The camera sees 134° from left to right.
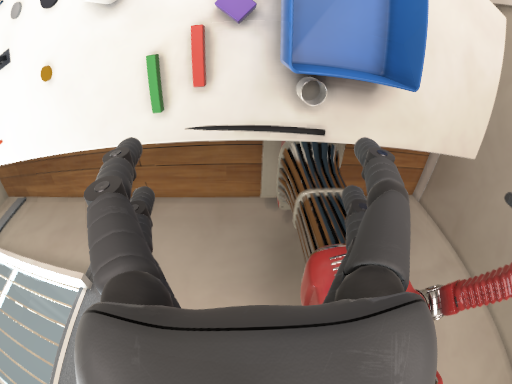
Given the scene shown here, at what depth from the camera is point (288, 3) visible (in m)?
0.242

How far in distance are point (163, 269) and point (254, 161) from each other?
2.743ft

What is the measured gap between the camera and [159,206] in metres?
1.423

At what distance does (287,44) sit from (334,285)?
33.8cm

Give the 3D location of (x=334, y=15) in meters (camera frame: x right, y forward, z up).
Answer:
(0.159, 0.321, 0.358)

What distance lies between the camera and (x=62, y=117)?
16.07 inches

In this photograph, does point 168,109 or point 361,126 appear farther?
point 361,126

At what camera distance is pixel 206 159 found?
1.342 metres

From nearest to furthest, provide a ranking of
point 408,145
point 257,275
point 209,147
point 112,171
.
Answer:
point 112,171 → point 408,145 → point 257,275 → point 209,147

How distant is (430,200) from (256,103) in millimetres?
1709

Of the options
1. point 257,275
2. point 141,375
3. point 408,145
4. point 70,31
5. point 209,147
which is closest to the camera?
point 141,375

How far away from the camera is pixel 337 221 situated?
738 millimetres

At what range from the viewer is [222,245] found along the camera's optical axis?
3.863ft

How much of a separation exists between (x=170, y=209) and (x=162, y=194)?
16.5 cm

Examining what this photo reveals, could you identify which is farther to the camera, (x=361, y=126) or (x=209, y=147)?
(x=209, y=147)

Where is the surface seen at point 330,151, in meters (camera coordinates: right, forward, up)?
(0.369, 1.028, 0.201)

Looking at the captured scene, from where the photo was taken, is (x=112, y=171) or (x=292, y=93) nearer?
(x=112, y=171)

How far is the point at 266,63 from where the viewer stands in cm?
39.4

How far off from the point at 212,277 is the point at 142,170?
87.7cm

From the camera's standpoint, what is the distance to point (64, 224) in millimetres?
1196

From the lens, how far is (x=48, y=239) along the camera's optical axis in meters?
1.058

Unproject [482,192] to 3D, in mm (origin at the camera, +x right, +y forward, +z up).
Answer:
(1437, 850, -3)

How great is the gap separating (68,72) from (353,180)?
65.20 inches
